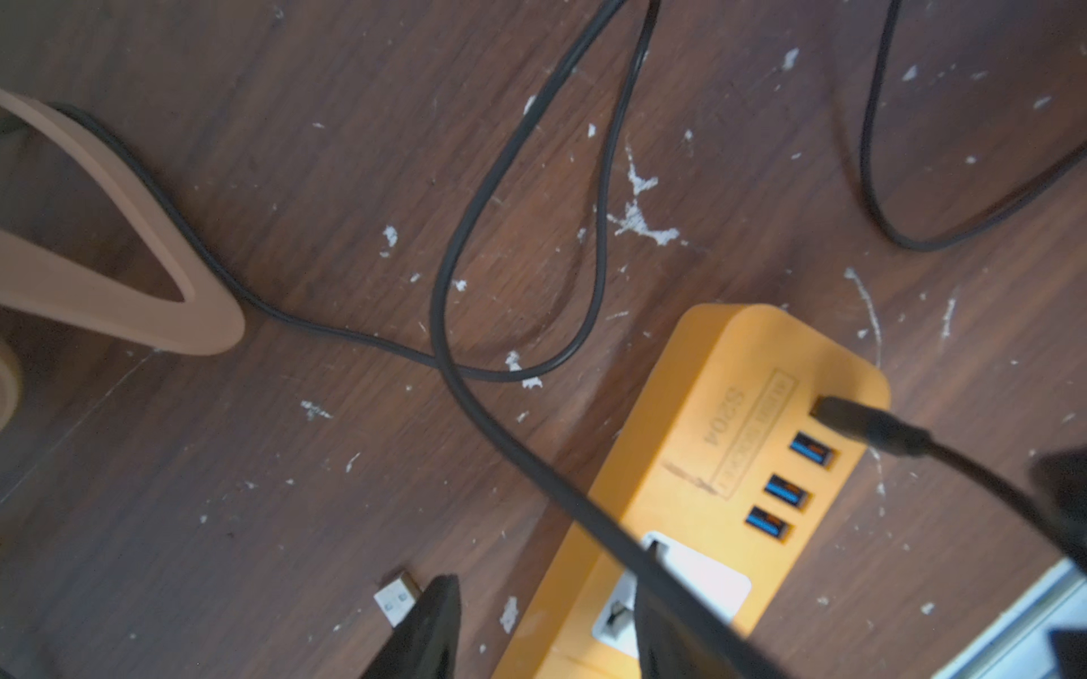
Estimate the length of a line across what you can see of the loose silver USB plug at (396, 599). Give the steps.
Real size ~ 1.5 cm
Opposite edges: (382, 612), (416, 583)
Size in the image = sqrt((416 - 382)**2 + (612 - 583)**2) = 45 px
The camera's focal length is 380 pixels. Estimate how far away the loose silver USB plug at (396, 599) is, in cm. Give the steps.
Depth = focal length * real size / size in the image = 380 * 1.5 / 45 = 12.7 cm
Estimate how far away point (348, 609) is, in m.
0.13
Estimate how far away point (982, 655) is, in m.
0.15
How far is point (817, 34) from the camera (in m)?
0.13
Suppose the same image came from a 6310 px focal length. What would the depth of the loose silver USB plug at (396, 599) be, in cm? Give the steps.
Depth = focal length * real size / size in the image = 6310 * 1.5 / 45 = 210.3 cm
